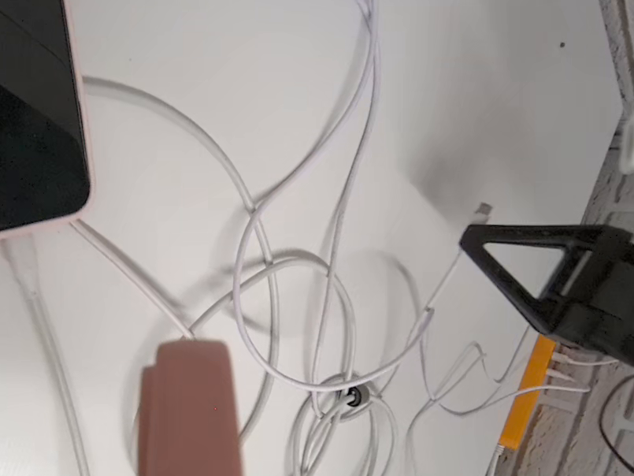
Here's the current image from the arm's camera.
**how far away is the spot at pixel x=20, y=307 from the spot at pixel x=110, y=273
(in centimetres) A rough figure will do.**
5 cm

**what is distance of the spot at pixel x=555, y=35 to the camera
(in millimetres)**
624 mm

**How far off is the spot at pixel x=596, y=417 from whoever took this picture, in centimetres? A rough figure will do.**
73 cm

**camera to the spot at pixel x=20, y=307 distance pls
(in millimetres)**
215 mm

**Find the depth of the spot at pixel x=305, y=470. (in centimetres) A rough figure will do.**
40 cm

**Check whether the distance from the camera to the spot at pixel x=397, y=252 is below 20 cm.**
No

